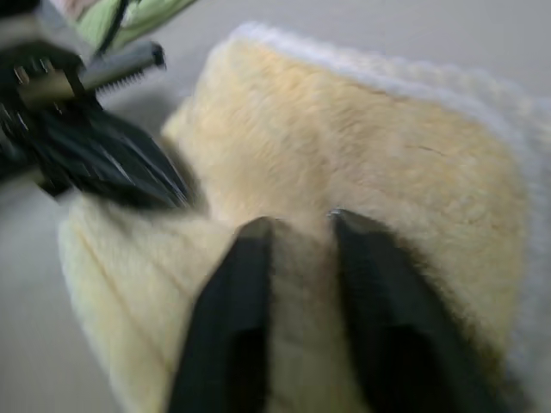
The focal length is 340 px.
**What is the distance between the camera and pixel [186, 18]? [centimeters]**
approx. 34.0 centimeters

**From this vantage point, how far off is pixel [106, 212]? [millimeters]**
approx. 145 millimeters

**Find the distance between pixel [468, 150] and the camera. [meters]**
approx. 0.096 meters

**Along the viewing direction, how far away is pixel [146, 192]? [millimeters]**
approx. 112 millimeters

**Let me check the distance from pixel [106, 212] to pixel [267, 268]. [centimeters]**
approx. 10.2 centimeters

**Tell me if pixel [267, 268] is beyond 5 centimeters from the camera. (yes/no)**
yes

